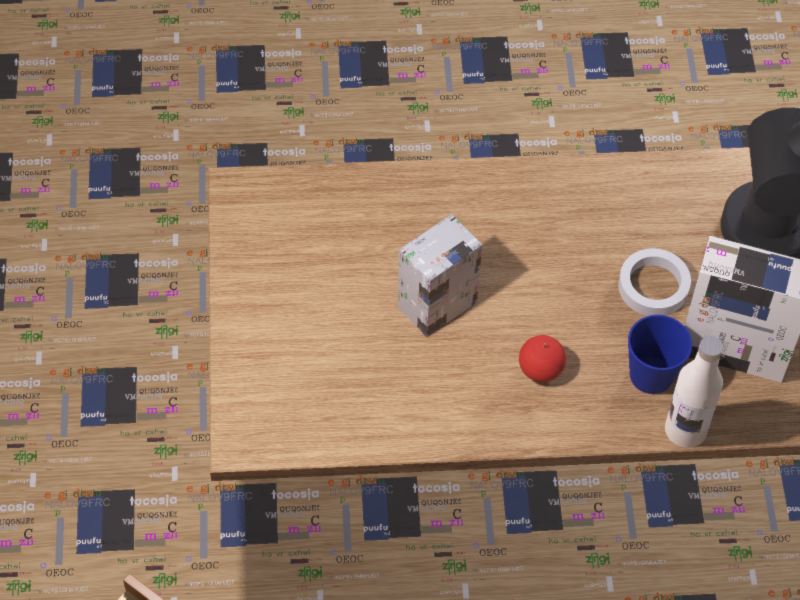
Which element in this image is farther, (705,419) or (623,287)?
(623,287)

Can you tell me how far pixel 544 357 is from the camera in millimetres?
2682

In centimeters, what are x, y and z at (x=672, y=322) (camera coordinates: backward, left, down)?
(-268.3, -38.4, 3.2)

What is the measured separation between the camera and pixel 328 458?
2.66m

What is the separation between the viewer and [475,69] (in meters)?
3.89

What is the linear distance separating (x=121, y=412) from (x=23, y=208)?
1.640ft

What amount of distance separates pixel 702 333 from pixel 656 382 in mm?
96

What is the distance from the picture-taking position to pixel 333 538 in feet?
10.93

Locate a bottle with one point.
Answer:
(696, 396)

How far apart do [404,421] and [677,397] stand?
0.39 m

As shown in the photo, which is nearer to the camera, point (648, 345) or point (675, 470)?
point (648, 345)

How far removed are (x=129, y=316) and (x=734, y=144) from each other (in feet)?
4.08

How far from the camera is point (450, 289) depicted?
8.865 ft

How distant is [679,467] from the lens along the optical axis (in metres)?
3.42

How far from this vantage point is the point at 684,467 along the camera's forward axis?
341.7 cm

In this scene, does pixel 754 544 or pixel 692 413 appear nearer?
pixel 692 413

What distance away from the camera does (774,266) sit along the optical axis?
257.6 cm

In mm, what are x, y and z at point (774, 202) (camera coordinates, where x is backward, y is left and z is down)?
(-2715, -534, -139)
